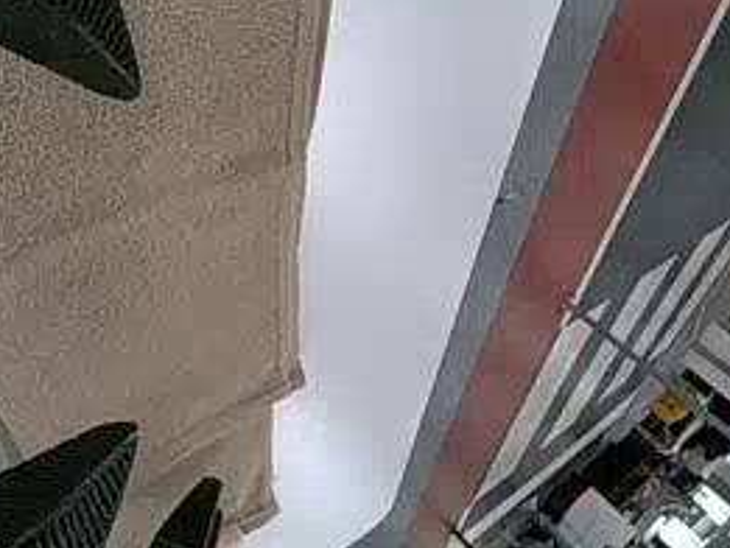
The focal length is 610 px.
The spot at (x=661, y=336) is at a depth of 246.3 inches.
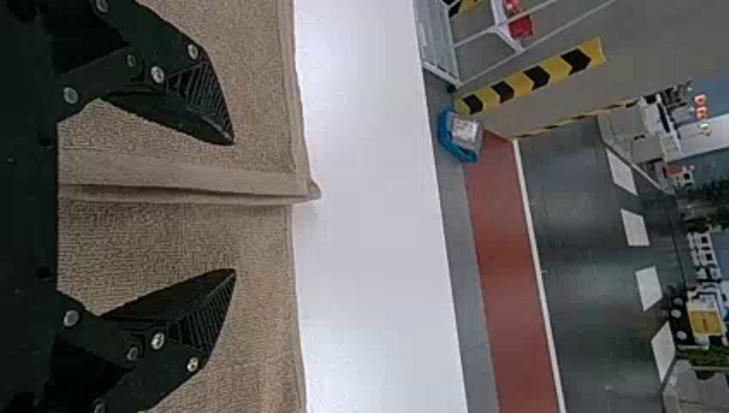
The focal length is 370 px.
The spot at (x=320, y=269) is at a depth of 11.5 inches.
